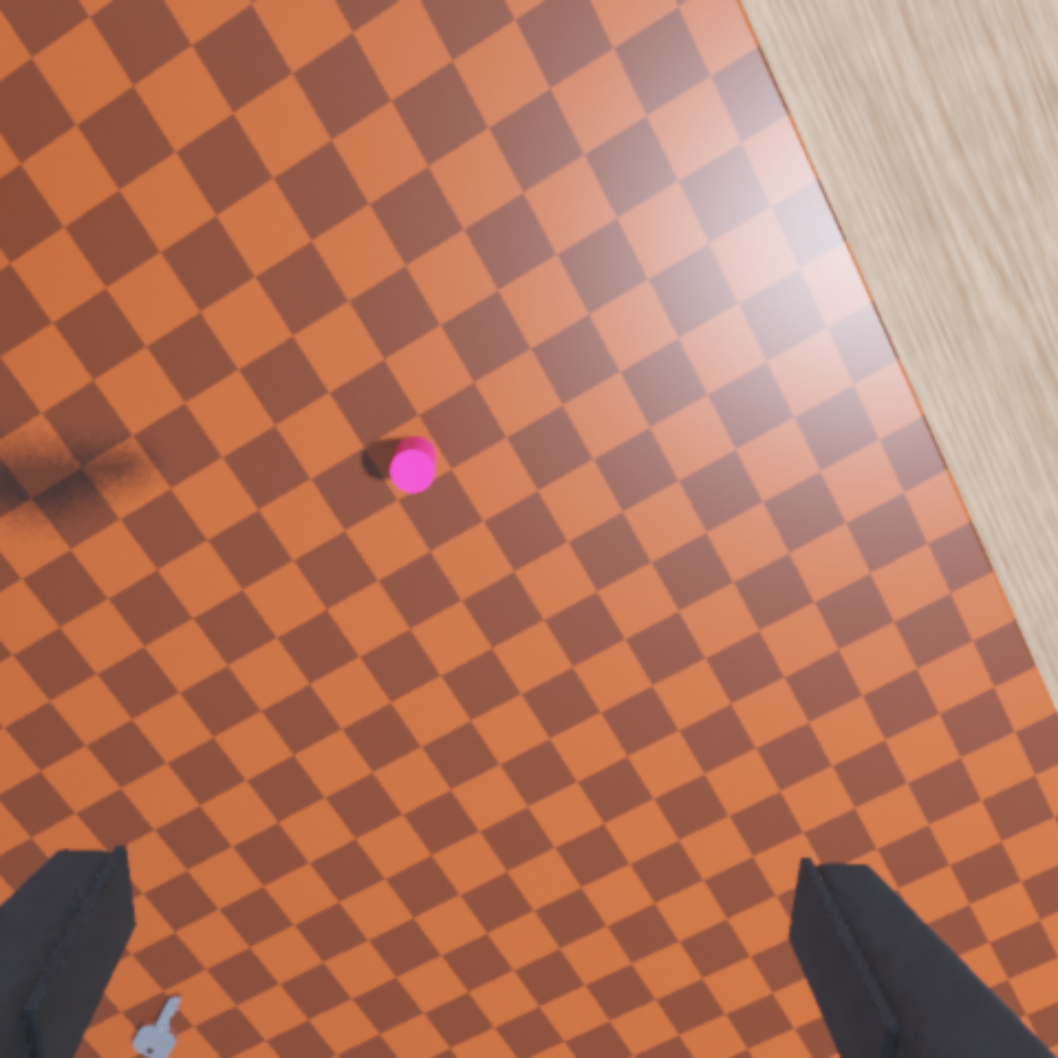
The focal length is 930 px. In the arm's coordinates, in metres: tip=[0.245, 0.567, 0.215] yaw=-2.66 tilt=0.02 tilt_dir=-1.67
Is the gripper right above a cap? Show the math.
Cap: at (413, 463)
Where the gripper would land: (461, 414)
Error right in the picture ≈ -0.019 m
Error up in the picture ≈ -0.015 m
Picture right, in the arm's axes = (cos(yaw), sin(yaw)) = (cos(-2.66), sin(-2.66)) = (-0.886, -0.463)
Picture up, in the arm's axes = (-sin(yaw), cos(yaw)) = (0.463, -0.886)
Move = error right * picture right + error up * picture up = -0.019 * (-0.886, -0.463) + (-0.015) * (0.463, -0.886) = (0.010, 0.022) m
Target = tip + move = (0.245, 0.567) + (0.010, 0.022) = (0.255, 0.589) m
Distance to move = sqrt(0.010^2 + 0.022^2) = 0.024 m
Lined up (within 0.02 m)? 0.024 >= 0.02, so no
